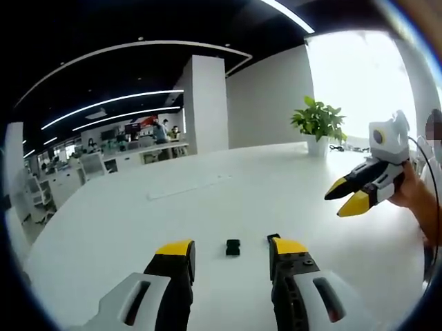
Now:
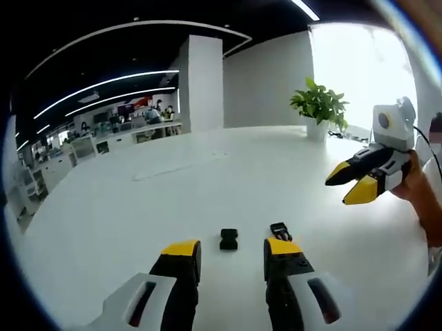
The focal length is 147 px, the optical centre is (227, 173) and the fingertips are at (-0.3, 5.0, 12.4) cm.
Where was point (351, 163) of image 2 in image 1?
[347, 178]
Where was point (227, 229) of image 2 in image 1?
[232, 240]
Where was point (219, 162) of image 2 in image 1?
[225, 182]
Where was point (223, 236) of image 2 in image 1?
[228, 245]
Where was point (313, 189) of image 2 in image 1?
[314, 204]
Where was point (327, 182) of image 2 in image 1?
[326, 197]
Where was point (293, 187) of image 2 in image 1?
[292, 204]
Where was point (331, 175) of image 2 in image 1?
[330, 190]
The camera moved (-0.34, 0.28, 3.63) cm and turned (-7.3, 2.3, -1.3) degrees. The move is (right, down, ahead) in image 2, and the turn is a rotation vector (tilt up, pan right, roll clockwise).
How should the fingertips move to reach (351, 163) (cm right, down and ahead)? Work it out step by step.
Match in image 1: (347, 178)
Lens distortion: too large to triangulate
Depth by eye: about 15.2 cm
Right of the camera: about 17.4 cm
Down from the camera: about -1.4 cm
From the fingertips = (right, down, depth) - fingertips = (17.4, -1.4, 15.2) - (-0.3, 5.0, 12.4) = (17.7, -6.4, 2.8) cm
Would closing now pinch that exact spot? no
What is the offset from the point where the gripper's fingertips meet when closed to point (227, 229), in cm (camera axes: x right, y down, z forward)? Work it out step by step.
Match in image 1: (232, 240)
Lens distortion: too large to triangulate
Depth by eye: about 15.6 cm
Right of the camera: about 0.0 cm
Down from the camera: about 6.4 cm
From the fingertips = (right, down, depth) - fingertips = (0.0, 6.4, 15.6) - (-0.3, 5.0, 12.4) = (0.3, 1.4, 3.2) cm
Would closing now pinch that exact spot? no
